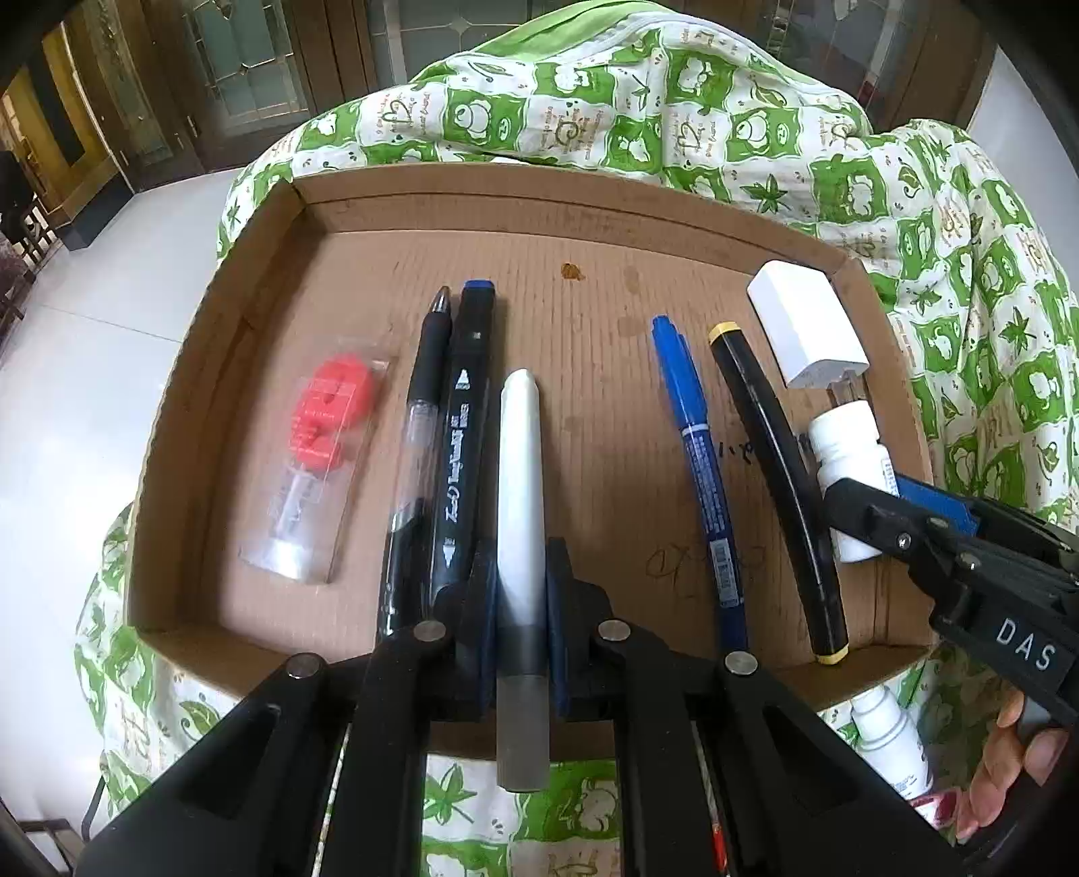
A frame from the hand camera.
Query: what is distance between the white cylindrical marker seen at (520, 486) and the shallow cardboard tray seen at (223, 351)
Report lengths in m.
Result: 0.127
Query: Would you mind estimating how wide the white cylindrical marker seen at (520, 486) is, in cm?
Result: 1.2
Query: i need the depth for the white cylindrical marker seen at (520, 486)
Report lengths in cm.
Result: 11.6
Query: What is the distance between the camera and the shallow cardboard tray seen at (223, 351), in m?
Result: 0.130
